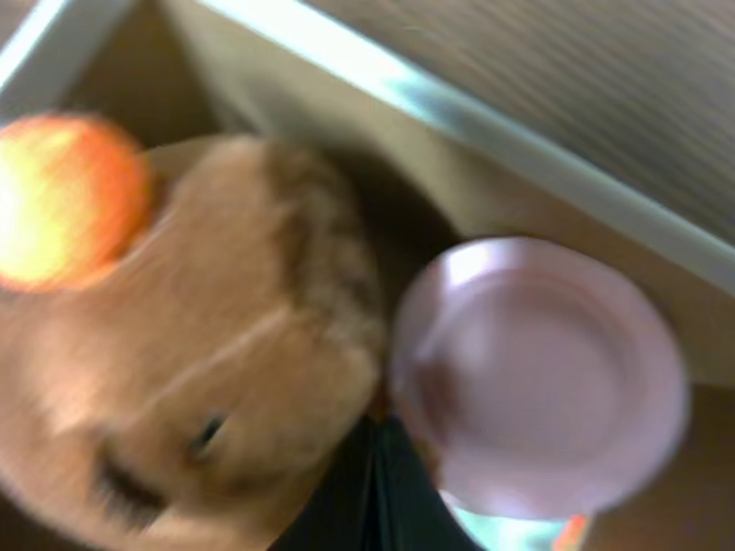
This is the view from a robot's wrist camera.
Prompt: Distance of the surface at (247, 286) from the lens? I need it in m. Round it. Tell me briefly.
Response: Somewhere near 0.08 metres.

Prompt: I'd like the distance from the camera to the surface at (516, 493). I need it in m. Round it. Tell me briefly.
Response: I'd say 0.10 metres.

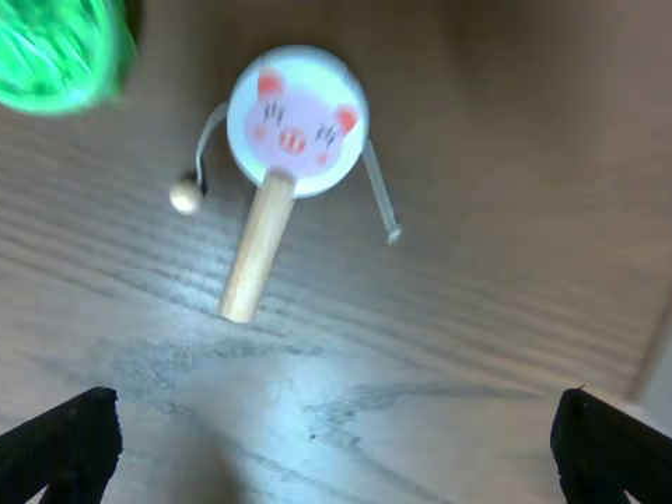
Prompt: Distance of the surface at (585, 188) from the lens? I need it in m. Round it. Tell me briefly.
Response: Somewhere near 0.19 metres.

Prompt: I'd like the distance from the camera to the surface at (464, 224). I need it in m. Round it. Tell me briefly.
Response: I'd say 0.19 metres.

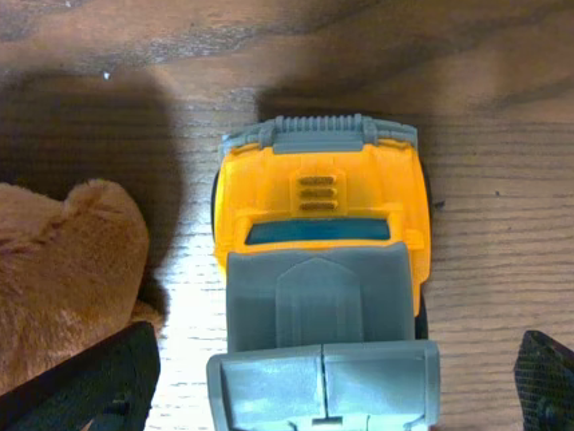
Prompt: Distance of the surface at (408, 109) from the lens? I need it in m. Round it. Tell me briefly.
Response: Somewhere near 0.14 metres.

Prompt: I'd like the distance from the camera to the surface at (335, 121). I need it in m. Round it. Tell me briefly.
Response: I'd say 0.12 metres.

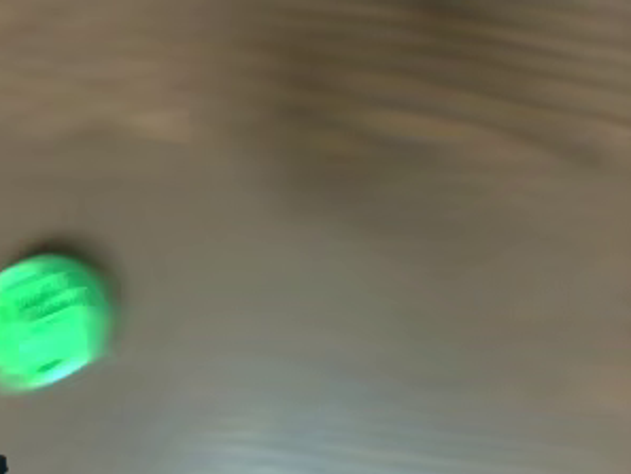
Prompt: Distance of the surface at (251, 234) from the lens? I need it in m. Round it. Tell me briefly.
Response: Somewhere near 0.31 metres.

Prompt: I'd like the distance from the camera to the surface at (555, 241). I need it in m. Round it. Tell me briefly.
Response: I'd say 0.31 metres.

